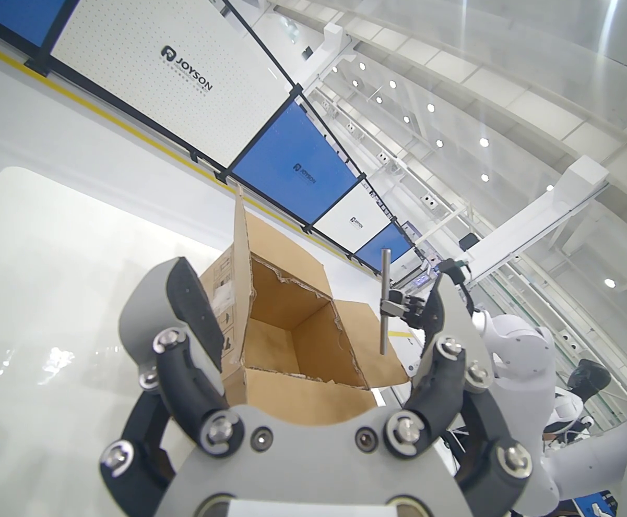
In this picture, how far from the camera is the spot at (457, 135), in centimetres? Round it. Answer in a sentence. It's about 808 cm away.
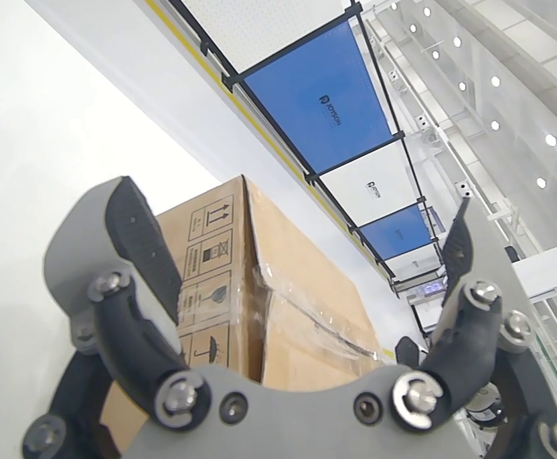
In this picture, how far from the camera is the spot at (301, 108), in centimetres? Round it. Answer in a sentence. It's about 268 cm away.
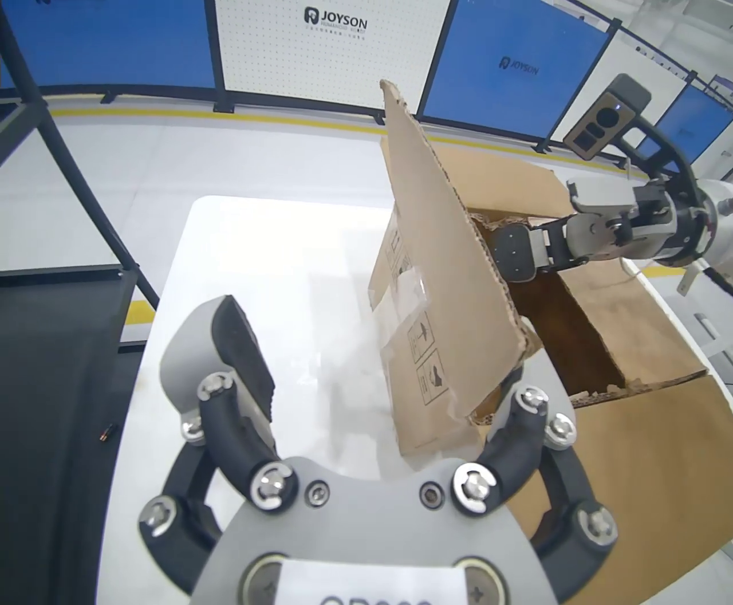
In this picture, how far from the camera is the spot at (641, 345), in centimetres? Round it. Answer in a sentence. It's about 27 cm away.
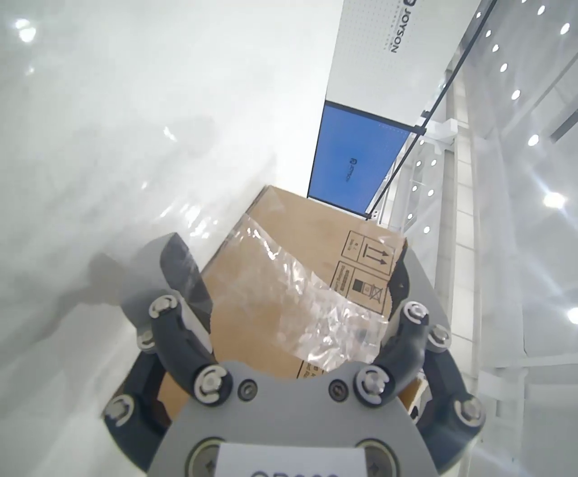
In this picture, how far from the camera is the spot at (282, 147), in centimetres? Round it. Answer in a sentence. It's about 25 cm away.
